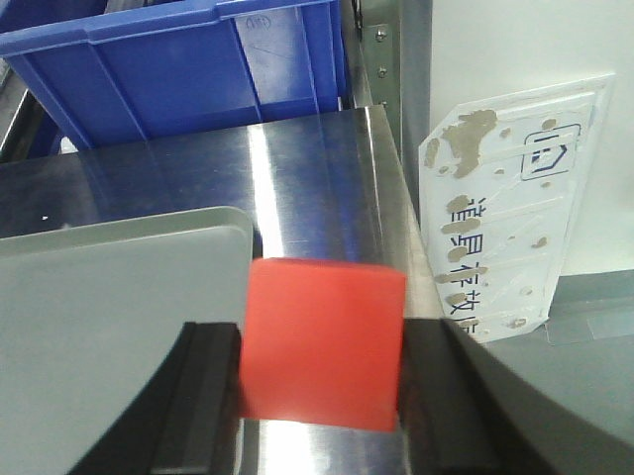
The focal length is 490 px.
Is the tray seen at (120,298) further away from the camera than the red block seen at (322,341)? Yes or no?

yes

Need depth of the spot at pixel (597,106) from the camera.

Roughly 79.9 cm from the viewpoint.

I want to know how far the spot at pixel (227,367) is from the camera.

9.5 cm, roughly.

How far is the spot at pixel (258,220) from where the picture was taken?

Maybe 42.2 cm.

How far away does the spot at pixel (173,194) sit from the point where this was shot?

The depth is 47.0 cm.

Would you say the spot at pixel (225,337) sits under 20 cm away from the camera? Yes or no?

yes

